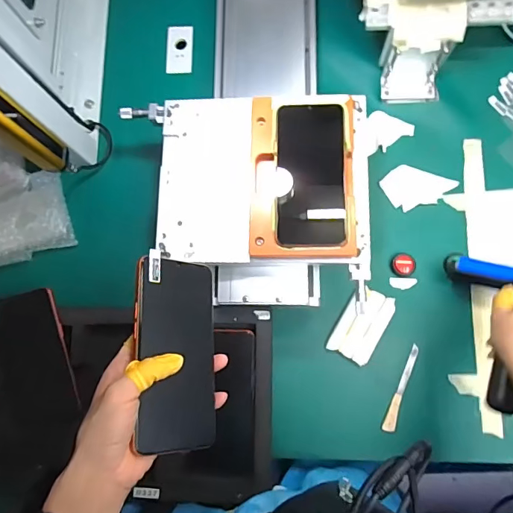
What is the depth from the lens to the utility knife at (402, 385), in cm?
55.7
